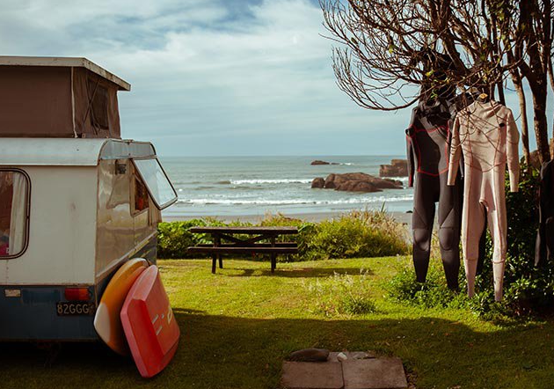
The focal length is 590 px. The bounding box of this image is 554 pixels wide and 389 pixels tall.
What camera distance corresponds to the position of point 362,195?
153ft

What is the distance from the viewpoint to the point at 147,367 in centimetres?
598

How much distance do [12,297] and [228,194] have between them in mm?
43193

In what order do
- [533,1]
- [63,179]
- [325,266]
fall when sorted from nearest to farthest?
1. [63,179]
2. [533,1]
3. [325,266]

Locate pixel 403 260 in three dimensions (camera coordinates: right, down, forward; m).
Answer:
(2.64, 1.39, 12.31)

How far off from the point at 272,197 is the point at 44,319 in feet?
130

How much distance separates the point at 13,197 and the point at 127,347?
1915 mm

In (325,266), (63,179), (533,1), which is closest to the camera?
(63,179)

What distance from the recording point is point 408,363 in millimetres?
6728

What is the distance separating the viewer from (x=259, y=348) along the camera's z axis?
23.6 feet

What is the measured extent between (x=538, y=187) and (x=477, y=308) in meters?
1.77

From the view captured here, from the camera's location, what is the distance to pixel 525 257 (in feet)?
25.0

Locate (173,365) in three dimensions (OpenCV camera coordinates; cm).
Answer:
(-113, 187, 651)

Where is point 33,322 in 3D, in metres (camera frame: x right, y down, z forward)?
(-2.38, 1.25, 5.85)

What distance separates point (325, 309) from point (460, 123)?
355 centimetres

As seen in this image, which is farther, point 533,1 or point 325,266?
point 325,266

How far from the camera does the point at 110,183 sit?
20.6 feet

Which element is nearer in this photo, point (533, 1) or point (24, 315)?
point (24, 315)

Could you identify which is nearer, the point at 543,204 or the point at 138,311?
the point at 138,311

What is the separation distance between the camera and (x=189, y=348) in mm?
7132

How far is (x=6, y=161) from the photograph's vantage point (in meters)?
5.87

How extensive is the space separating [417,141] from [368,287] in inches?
136

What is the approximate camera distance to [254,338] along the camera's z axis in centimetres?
756
